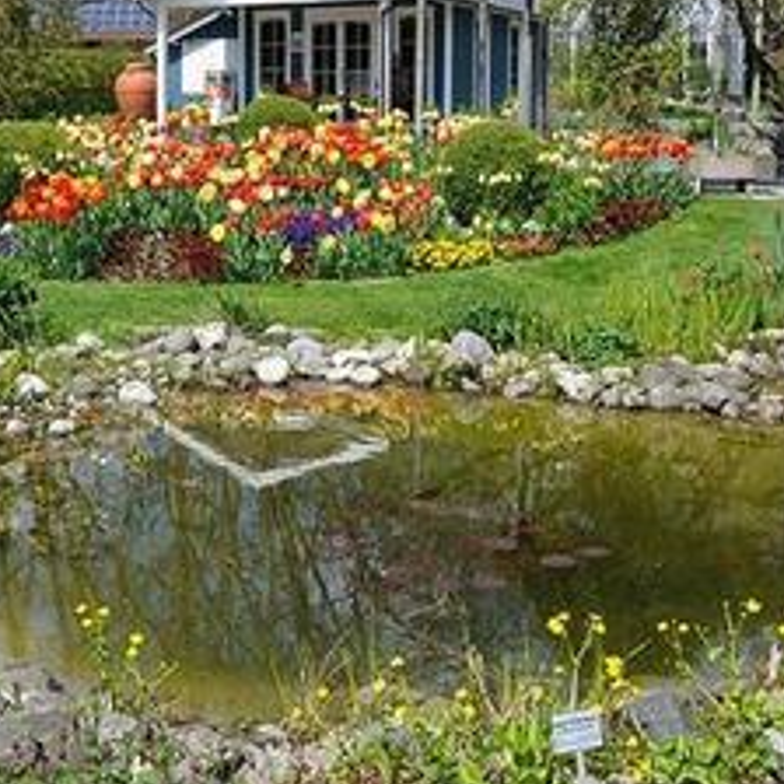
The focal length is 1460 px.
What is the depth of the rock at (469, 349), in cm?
807.8
